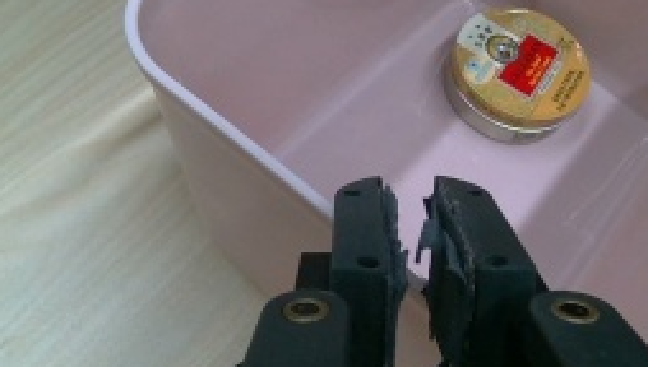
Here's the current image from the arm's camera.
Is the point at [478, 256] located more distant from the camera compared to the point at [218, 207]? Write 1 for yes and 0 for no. 0
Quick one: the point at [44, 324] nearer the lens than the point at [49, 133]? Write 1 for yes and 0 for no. 1
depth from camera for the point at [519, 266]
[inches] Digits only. 3.0
